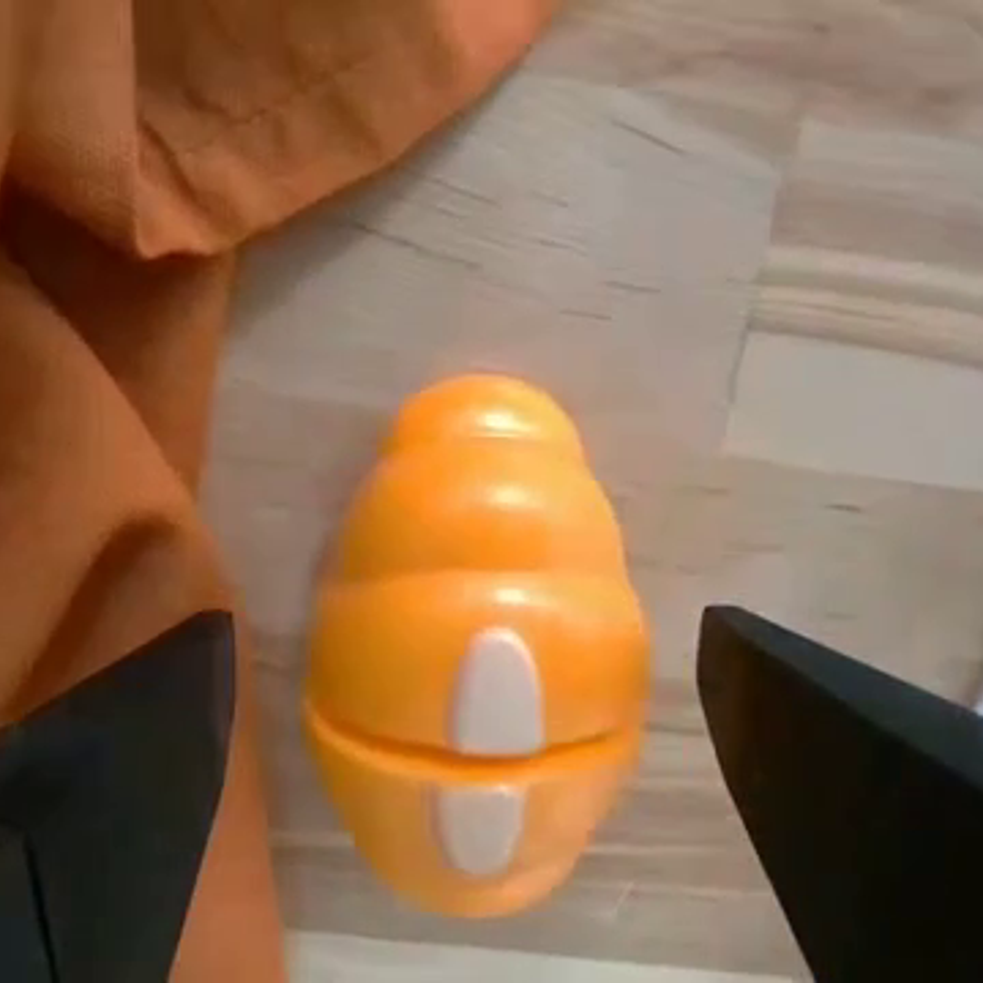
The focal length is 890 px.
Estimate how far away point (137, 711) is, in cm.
7.7
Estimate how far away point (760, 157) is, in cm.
11.1
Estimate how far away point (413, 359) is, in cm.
11.8
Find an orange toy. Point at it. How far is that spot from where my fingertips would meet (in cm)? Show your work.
Where the fingertips would meet: at (482, 642), depth ≈ 10.9 cm
Orange toy: at (476, 686), depth ≈ 9.5 cm
Ahead = object depth − fingertip depth = 9.5 − 10.9 = -1.4 cm
Right of the fingertips ≈ -0.2 cm
Down from the fingertips ≈ 0.2 cm
Distance = √(ahead² + right² + down²) = √((-1.4)² + (-0.2)² + 0.2²) = 1.4 cm
